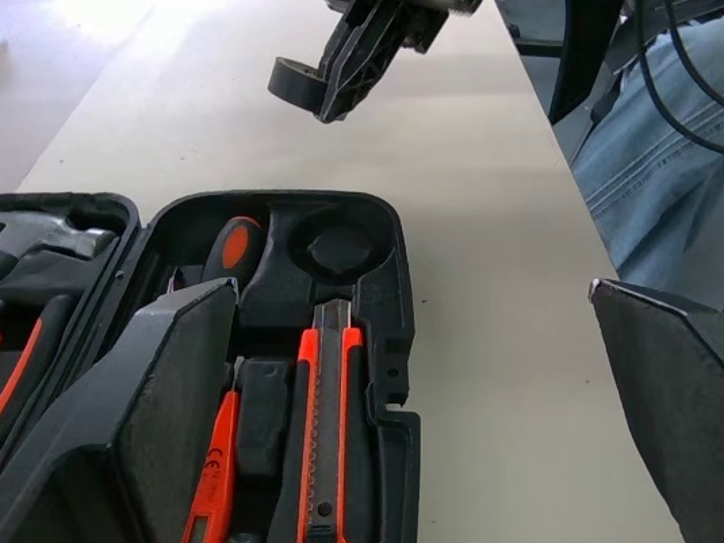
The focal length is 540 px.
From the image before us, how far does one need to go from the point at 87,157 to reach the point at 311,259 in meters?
0.228

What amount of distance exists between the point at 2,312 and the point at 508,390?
0.246m

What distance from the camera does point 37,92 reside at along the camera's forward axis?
48.8cm

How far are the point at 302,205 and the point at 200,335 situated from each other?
22.7 centimetres

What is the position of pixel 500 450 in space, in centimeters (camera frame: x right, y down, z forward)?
(5.8, 7.6, 22.4)

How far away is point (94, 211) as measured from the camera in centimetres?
31.6

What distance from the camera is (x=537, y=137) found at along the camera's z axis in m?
0.389

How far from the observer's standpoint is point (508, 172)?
1.179 ft

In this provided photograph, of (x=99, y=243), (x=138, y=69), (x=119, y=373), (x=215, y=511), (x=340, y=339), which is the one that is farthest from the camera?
(x=138, y=69)

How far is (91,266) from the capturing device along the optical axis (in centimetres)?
27.9

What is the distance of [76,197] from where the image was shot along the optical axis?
31.7 cm

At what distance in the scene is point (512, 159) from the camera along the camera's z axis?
1.216 ft

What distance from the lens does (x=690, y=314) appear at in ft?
0.244

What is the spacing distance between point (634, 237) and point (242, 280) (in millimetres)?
847

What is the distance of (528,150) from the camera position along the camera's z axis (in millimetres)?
377

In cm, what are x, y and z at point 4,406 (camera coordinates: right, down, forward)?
(-14.7, 5.6, 22.0)

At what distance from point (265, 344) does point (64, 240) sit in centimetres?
14.1

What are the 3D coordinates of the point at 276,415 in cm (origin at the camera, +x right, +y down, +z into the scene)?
(-3.4, 5.8, 21.7)

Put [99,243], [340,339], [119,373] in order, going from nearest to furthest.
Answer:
1. [119,373]
2. [340,339]
3. [99,243]

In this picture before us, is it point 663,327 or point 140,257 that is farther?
point 140,257

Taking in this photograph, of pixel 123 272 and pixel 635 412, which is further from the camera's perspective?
pixel 123 272

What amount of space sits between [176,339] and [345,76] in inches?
9.38

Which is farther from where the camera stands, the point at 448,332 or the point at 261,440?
the point at 448,332
